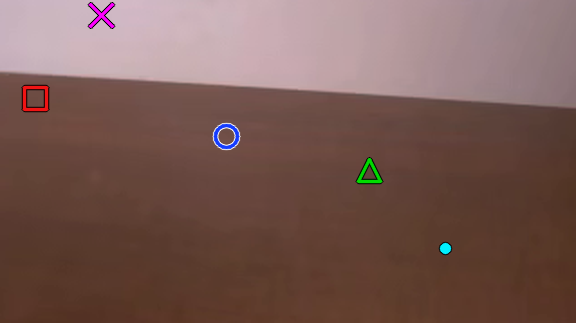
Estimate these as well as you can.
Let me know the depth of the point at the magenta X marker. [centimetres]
about 58.7 centimetres
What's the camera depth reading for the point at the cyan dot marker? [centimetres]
about 41.0 centimetres
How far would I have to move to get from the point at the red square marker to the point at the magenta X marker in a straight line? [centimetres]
about 10.9 centimetres
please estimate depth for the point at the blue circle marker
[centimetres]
about 52.7 centimetres
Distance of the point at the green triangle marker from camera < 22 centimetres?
no
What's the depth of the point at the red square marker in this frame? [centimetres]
about 56.7 centimetres
